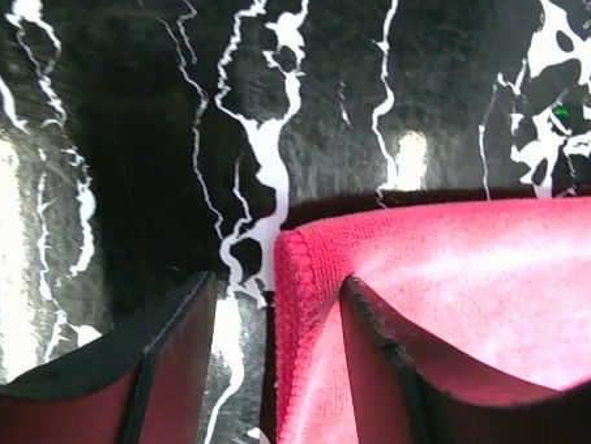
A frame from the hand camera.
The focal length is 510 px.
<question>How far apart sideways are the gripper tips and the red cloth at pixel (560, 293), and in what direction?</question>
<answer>Should be 99 mm to the right.</answer>
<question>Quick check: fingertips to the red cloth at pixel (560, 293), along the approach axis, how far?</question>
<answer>Something like 14 mm.</answer>
